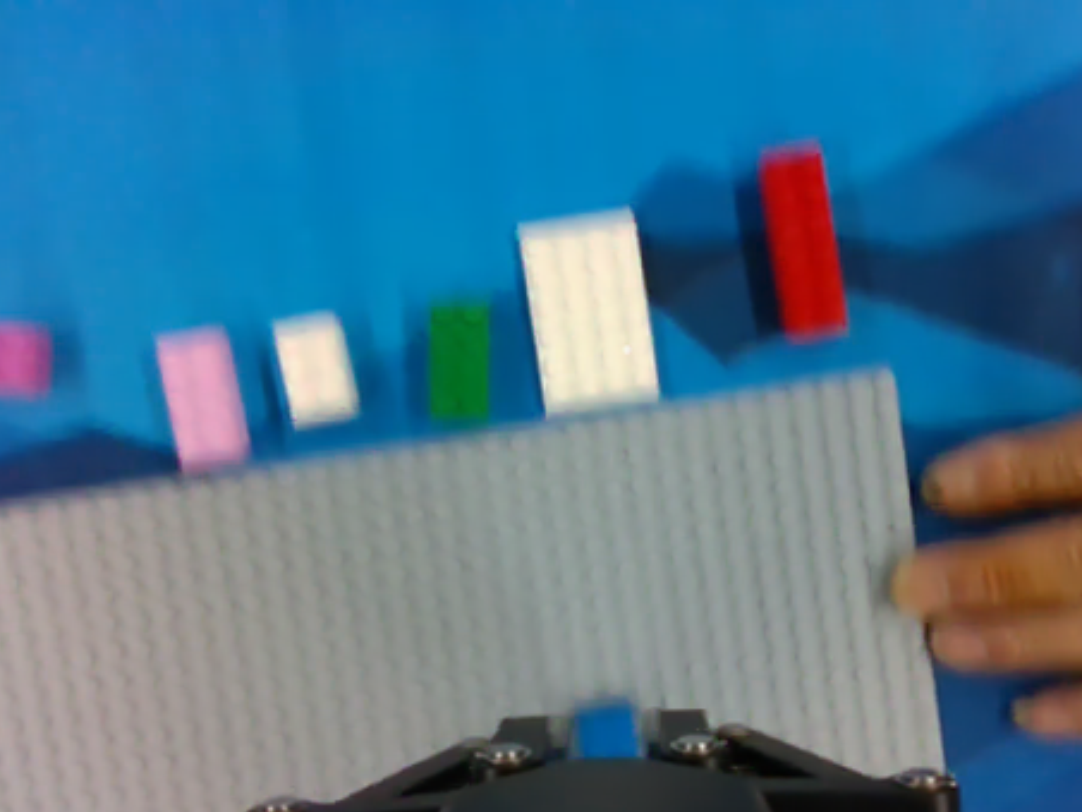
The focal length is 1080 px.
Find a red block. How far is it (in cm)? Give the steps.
Position in the image: (791, 171)
Edge pixels: (787, 147), (818, 338)
Size in the image = sqrt((818 - 787)^2 + (338 - 147)^2) = 193 px
Physical size: about 5.2 cm
Depth = focal length * physical size / size in the image = 1080 * 5.2 / 193 = 29.1 cm
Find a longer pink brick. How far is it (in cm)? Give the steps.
Position in the image: (197, 360)
Edge pixels: (189, 331), (217, 465)
Size in the image = sqrt((217 - 189)^2 + (465 - 331)^2) = 137 px
Physical size: about 3.6 cm
Depth = focal length * physical size / size in the image = 1080 * 3.6 / 137 = 28.4 cm
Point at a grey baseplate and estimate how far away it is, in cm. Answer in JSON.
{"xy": [149, 655], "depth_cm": 30.3}
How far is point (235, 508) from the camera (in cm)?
30.0
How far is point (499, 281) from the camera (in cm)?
29.9
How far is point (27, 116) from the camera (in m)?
0.290
